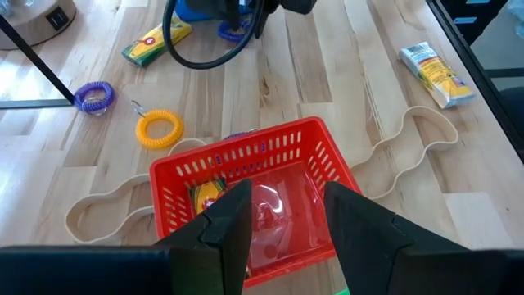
(1) gripper has to go left to reach the yellow packet located at (448, 89)? Yes or no?
Solution: no
(2) What is the forward (approach-axis) distance from the jaw tips to the red basket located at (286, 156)?
Solution: 5.9 inches
(3) How far must the jaws travel forward to reach the level of the yellow packet located at (448, 89)?
Solution: 8.1 inches
